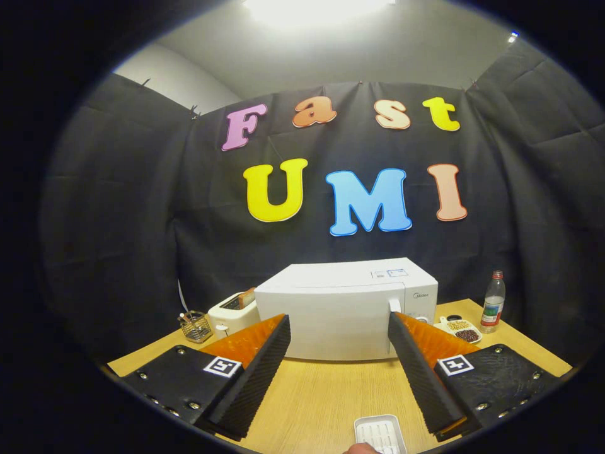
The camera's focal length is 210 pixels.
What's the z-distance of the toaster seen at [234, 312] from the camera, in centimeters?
~46.7 centimeters
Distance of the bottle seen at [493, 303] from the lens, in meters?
~0.318 meters
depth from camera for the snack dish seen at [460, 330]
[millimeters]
~375 millimeters
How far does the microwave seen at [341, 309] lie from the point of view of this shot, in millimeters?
~374 millimeters
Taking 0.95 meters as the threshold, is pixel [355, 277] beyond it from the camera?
no
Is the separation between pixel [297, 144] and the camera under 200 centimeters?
yes
